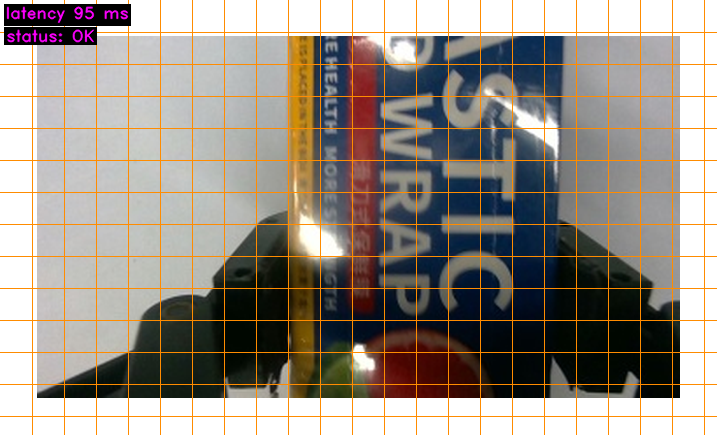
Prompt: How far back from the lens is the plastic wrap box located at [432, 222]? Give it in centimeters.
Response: 6.3 cm

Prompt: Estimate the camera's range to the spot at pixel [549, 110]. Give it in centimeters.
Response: 6.1 cm

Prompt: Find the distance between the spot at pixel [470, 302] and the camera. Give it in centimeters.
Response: 6.3 cm

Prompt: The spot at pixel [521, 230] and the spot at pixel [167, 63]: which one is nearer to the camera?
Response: The spot at pixel [521, 230]

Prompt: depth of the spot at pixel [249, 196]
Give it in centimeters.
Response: 13.1 cm

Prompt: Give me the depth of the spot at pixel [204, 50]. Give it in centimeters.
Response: 12.7 cm

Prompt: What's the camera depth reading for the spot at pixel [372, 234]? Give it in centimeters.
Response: 6.4 cm

